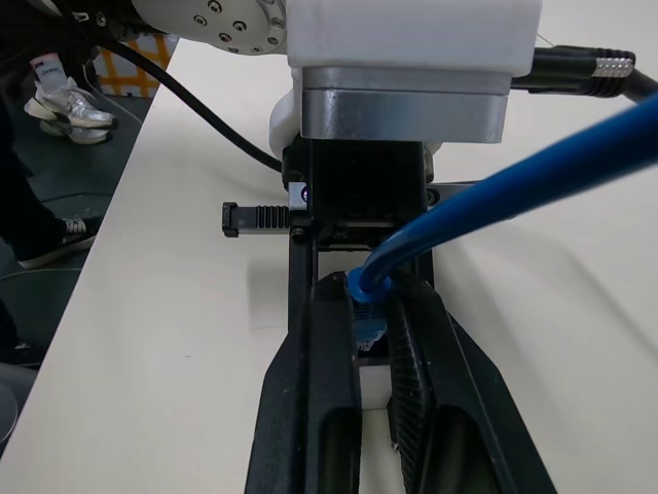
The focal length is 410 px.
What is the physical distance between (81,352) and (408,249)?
0.509 ft

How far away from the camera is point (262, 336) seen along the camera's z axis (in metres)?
0.168

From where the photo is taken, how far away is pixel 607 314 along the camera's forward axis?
7.24 inches

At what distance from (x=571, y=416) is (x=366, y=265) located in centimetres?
12.7

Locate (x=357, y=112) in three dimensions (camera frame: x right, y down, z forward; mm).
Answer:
(6, -26, 76)

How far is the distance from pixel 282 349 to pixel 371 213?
2.34 inches

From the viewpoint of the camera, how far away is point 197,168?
24.2cm

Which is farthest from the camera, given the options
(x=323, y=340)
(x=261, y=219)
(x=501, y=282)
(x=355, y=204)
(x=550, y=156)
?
(x=501, y=282)

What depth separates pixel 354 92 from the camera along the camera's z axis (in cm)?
7.5

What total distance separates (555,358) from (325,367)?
0.474ft

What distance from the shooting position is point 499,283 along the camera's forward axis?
194mm

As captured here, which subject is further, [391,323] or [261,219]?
[261,219]

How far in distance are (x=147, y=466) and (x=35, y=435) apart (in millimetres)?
43

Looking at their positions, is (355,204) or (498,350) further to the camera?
(498,350)

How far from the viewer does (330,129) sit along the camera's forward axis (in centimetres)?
7.8

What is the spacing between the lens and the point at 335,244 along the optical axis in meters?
0.135

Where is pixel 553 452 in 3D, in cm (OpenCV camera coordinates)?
(8.1, 7.1, 14.3)

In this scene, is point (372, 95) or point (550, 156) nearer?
point (550, 156)

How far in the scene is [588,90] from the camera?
107mm

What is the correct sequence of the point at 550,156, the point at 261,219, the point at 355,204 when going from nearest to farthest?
the point at 550,156 → the point at 355,204 → the point at 261,219

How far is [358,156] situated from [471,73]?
0.160ft

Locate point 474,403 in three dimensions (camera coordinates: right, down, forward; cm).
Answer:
(2.2, 2.3, 6.0)

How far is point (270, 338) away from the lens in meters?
0.168
